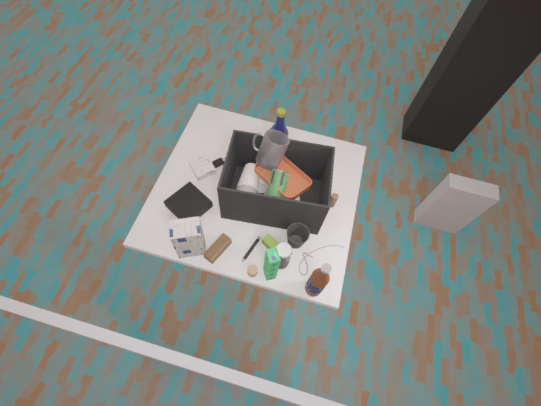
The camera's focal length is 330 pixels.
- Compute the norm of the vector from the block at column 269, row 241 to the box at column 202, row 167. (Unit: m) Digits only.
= 0.43
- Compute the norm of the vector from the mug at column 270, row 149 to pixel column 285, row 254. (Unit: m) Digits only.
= 0.36
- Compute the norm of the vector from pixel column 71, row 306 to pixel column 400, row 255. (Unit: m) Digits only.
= 1.95
